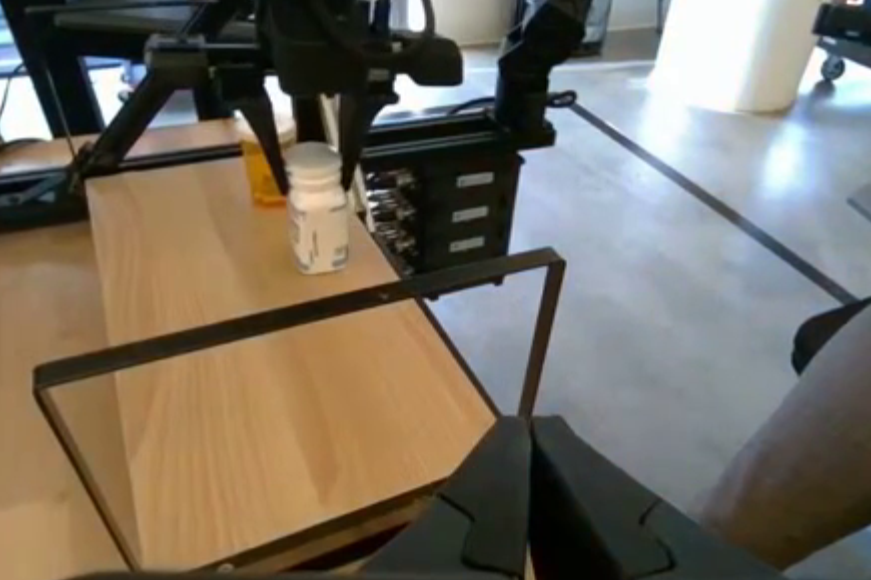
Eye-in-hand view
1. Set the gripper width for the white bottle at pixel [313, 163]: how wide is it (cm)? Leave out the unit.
4.0
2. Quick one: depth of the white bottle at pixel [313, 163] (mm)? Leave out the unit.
429
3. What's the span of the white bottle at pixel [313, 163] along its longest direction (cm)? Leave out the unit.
9.1
